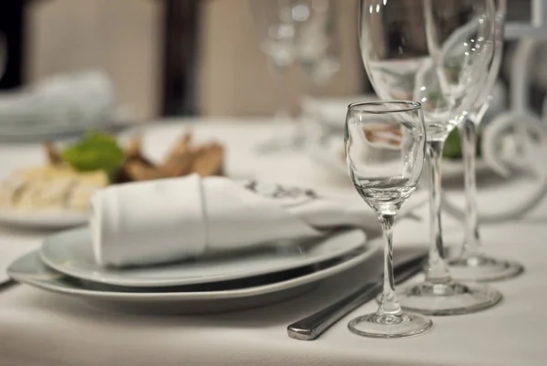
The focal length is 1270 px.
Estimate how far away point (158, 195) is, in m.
0.974
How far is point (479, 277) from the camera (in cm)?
96.4
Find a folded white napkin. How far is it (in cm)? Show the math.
Location: (208, 218)
Edge pixels: (90, 224), (369, 210)
Apparent span = √((369 − 90)² + (224 − 210)²) = 279 px
Physical span ≈ 21.3 cm
Depth = focal length × physical span / apparent span = 1270 × 21.3 / 279 = 97.0 cm
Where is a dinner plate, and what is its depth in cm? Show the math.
Location: (188, 298)
Edge pixels: (13, 278), (371, 259)
Apparent span = √((371 − 13)² + (278 − 259)²) = 359 px
Physical span ≈ 25.7 cm
Depth = focal length × physical span / apparent span = 1270 × 25.7 / 359 = 90.9 cm
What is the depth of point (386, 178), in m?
0.834
